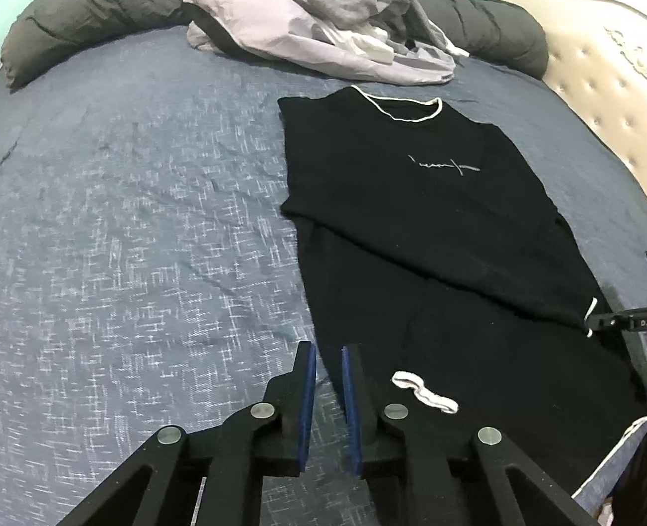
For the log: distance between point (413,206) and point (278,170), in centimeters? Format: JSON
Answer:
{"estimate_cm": 14.4}
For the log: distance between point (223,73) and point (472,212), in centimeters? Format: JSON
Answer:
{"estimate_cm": 41.0}
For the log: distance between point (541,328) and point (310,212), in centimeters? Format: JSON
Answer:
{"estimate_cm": 27.9}
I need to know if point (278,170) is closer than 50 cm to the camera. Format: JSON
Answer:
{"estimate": true}
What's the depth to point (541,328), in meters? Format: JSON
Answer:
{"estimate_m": 0.275}
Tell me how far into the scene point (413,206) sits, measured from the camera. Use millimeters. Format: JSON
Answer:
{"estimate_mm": 308}
